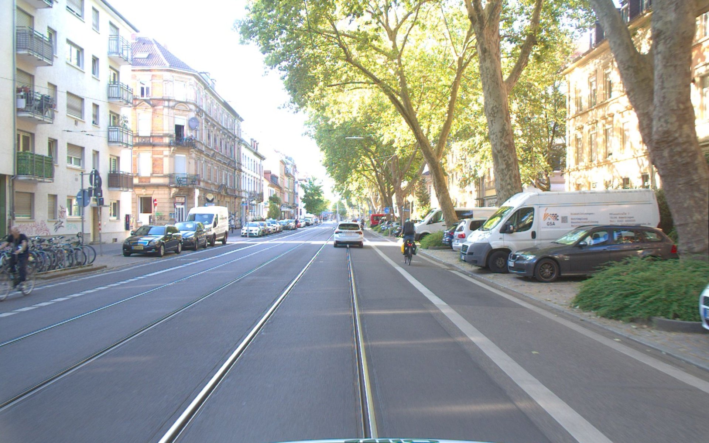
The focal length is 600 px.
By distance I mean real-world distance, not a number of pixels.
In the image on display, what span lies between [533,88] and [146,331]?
41.0 metres

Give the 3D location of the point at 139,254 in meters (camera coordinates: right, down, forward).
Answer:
(-11.04, 1.77, 29.83)

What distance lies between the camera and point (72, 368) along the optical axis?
250 inches

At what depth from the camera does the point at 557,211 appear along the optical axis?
18354mm

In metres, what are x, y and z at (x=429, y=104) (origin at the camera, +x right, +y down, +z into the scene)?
(4.51, -7.07, 38.90)

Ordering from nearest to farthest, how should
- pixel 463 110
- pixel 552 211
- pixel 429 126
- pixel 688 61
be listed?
pixel 688 61 → pixel 552 211 → pixel 429 126 → pixel 463 110

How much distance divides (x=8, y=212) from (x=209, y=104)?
4195 centimetres

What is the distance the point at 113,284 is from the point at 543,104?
4066cm

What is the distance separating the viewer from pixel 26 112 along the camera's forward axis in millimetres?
28062

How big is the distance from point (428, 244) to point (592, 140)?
16.5m

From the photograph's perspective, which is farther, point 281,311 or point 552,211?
point 552,211

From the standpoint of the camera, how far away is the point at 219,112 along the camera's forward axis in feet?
235

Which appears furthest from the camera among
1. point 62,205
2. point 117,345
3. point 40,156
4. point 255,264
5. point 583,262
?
point 62,205

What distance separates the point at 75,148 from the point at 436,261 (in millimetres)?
22043

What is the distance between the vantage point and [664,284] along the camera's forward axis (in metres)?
9.32

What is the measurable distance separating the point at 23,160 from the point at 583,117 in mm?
35308

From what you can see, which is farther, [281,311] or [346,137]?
[346,137]

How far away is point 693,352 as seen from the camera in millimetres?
7373

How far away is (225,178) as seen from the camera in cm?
7481

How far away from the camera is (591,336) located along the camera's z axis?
8.43m

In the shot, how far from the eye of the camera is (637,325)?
29.7 feet

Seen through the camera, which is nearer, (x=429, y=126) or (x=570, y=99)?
(x=429, y=126)

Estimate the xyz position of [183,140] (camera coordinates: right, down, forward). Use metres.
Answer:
(-17.38, -7.23, 58.62)
